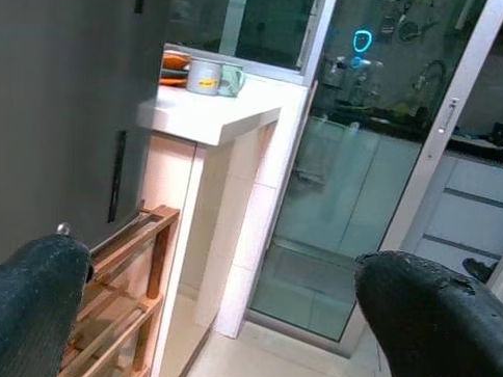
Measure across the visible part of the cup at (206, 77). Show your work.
Physical span ≈ 7.4 cm
Edges: (188, 73), (219, 80)
Apparent span = √((219 - 188)² + (80 - 73)²) = 32 px
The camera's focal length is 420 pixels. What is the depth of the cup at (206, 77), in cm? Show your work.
Distance from the camera = focal length × physical span / apparent span = 420 × 7.4 / 32 = 97.1 cm
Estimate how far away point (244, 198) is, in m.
1.132
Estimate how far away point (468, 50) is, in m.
1.040
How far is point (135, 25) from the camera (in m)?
0.472
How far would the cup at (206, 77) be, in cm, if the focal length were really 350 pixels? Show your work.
Distance from the camera = focal length × physical span / apparent span = 350 × 7.4 / 32 = 80.9 cm
